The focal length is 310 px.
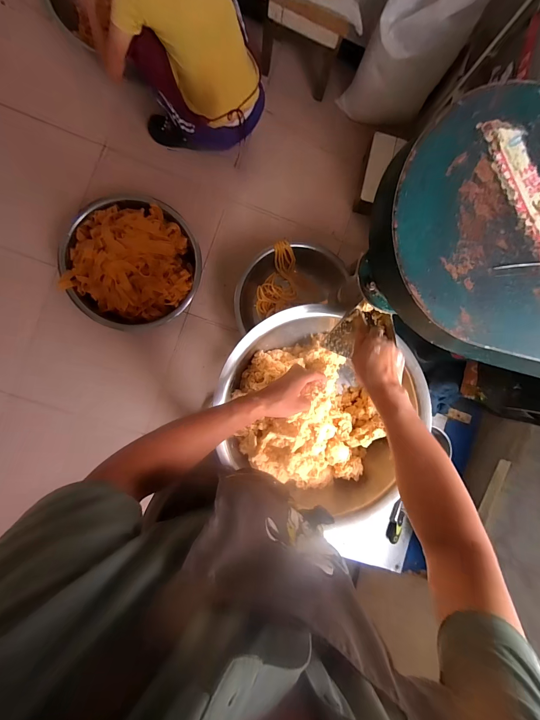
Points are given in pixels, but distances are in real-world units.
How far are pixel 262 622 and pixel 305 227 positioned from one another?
1.510m

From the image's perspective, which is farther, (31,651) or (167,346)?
(167,346)

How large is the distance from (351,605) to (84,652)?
0.772ft

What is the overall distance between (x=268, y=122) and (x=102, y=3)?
29.57 inches

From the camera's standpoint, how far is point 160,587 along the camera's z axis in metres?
0.238

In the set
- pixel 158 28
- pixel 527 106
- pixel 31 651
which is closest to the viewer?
pixel 31 651

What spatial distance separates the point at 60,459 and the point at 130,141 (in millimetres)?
1461

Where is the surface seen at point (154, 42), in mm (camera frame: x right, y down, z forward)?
(-400, -1100, 1057)

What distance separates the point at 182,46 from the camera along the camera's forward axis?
1.022 metres

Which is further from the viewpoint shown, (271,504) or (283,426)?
(283,426)

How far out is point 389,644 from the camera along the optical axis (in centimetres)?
91.7

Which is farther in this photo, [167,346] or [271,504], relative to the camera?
[167,346]

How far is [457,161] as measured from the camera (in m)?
0.331

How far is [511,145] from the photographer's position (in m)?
0.335

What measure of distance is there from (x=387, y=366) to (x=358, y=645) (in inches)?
13.91

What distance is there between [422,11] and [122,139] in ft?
4.100

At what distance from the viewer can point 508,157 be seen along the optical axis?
13.20 inches

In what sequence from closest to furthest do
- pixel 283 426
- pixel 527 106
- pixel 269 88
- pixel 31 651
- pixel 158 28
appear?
pixel 31 651
pixel 527 106
pixel 283 426
pixel 158 28
pixel 269 88

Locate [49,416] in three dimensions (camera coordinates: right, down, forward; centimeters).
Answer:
(-102.0, 26.2, 141.4)

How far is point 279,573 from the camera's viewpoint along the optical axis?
30.5 cm

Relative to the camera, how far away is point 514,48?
96.7 centimetres

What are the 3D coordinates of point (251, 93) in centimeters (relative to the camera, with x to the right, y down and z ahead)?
(-7.1, -102.2, 117.3)

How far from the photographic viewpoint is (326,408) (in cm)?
67.8
